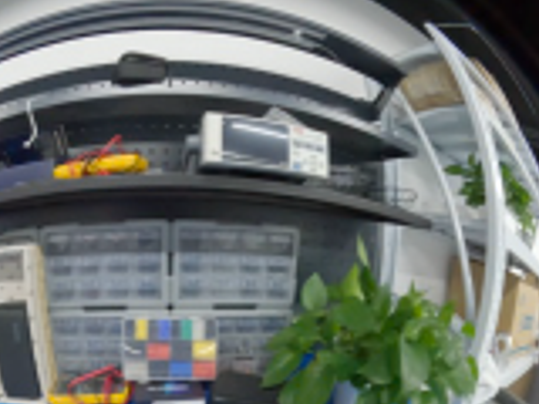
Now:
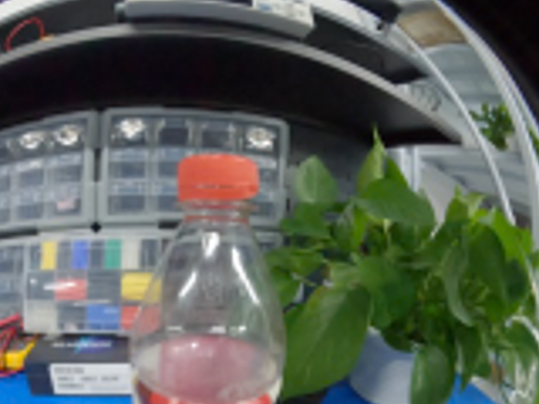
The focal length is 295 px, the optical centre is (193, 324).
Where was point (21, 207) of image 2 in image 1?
[112, 289]
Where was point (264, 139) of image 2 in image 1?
[283, 244]
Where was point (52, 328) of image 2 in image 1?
[144, 377]
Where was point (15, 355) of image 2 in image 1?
[117, 395]
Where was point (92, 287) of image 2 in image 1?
[173, 351]
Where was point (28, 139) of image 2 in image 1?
[113, 238]
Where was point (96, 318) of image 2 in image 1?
[176, 370]
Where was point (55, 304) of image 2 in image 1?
[147, 361]
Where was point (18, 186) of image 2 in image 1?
[107, 273]
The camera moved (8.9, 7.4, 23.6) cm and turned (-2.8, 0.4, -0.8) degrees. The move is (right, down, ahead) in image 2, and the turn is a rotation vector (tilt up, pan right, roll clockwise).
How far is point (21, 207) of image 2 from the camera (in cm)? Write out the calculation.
In image 1: (112, 289)
Lens distortion: too large to triangulate
Depth by eye: about 37.2 cm
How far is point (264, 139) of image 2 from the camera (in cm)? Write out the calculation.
In image 1: (283, 244)
Lens distortion: too large to triangulate
Depth by eye: about 36.8 cm
